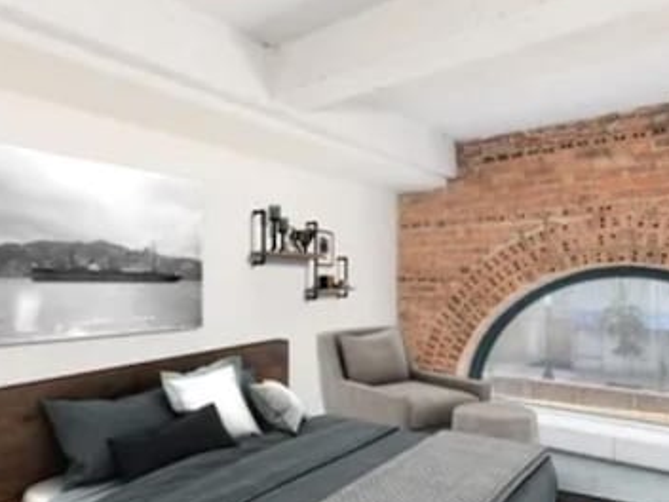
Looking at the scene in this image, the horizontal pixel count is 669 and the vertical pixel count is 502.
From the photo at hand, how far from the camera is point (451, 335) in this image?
4.96 metres

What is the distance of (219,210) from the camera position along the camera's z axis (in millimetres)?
3587

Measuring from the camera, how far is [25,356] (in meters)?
2.57

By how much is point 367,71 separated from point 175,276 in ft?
5.15

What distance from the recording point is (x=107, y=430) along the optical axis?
7.99 ft

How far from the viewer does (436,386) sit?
4.31 metres

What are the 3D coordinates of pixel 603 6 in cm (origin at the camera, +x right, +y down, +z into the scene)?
(96, -87, 209)

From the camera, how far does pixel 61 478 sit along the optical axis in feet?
8.01

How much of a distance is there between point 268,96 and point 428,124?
1.83 metres

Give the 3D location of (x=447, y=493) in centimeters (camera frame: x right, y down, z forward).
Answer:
(44, 95, 212)

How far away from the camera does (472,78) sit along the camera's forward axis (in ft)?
10.7

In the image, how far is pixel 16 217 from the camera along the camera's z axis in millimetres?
2550

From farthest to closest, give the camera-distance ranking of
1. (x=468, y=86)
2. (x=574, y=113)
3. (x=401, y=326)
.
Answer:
(x=401, y=326), (x=574, y=113), (x=468, y=86)

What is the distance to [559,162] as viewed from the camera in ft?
14.6

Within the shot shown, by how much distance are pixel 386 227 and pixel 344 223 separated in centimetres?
68

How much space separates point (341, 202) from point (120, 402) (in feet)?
8.42

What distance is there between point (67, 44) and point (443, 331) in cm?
377

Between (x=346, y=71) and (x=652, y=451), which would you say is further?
(x=652, y=451)

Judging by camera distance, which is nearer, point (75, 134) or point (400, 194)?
point (75, 134)

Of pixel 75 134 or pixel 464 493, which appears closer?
pixel 464 493

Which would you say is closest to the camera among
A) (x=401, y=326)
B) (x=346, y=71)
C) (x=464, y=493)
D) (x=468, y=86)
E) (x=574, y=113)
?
(x=464, y=493)

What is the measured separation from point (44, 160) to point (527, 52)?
93.1 inches

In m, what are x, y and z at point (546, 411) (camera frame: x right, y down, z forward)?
(1.80, 1.37, 4.67)
